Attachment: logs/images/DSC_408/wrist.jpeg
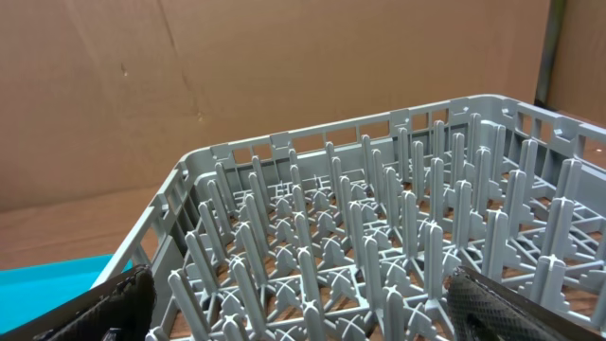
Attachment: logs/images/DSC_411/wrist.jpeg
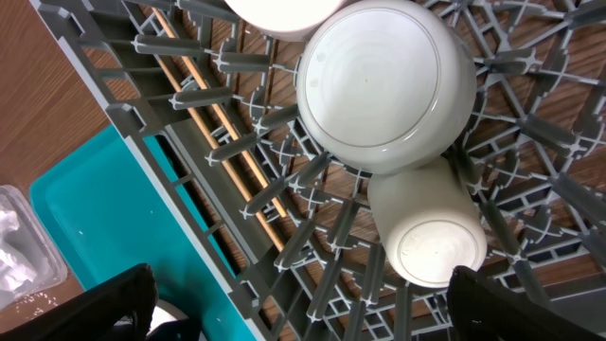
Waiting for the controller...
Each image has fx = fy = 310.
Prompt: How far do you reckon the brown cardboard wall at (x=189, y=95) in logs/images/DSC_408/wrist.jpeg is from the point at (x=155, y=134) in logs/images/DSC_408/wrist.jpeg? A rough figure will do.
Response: ~11 cm

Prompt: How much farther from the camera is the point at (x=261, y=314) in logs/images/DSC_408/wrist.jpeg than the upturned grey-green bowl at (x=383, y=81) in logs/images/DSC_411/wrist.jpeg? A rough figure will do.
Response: 8 cm

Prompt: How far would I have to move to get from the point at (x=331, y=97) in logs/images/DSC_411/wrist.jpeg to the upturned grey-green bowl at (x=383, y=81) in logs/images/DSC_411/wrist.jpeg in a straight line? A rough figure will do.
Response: ~3 cm

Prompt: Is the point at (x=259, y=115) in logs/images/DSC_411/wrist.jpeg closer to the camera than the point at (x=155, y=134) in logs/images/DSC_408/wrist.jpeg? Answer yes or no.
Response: yes

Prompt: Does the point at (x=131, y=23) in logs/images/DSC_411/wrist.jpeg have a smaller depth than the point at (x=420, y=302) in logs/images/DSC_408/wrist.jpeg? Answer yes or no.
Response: no

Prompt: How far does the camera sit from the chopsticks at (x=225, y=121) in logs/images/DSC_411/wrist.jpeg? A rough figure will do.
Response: ~30 cm

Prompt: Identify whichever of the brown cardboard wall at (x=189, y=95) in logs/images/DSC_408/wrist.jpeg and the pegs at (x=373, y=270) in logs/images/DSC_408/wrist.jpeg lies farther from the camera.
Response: the brown cardboard wall

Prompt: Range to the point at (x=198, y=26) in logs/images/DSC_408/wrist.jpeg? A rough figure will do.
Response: ~51 cm

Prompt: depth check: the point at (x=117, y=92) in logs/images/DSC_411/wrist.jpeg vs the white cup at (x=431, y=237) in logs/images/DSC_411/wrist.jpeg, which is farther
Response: the point at (x=117, y=92) in logs/images/DSC_411/wrist.jpeg

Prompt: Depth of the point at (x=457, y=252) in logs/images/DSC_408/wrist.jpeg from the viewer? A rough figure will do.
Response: ~32 cm

